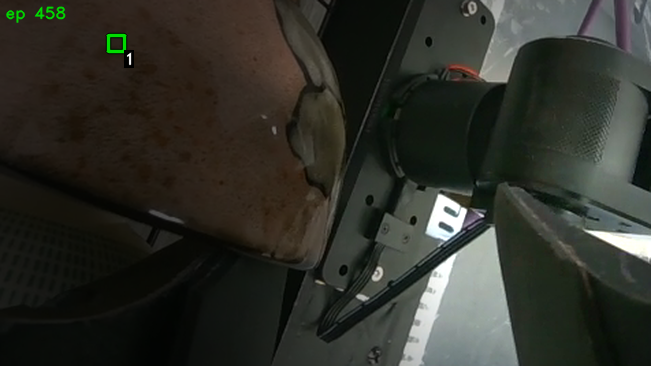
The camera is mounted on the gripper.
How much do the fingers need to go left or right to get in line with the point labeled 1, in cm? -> left: 4.3
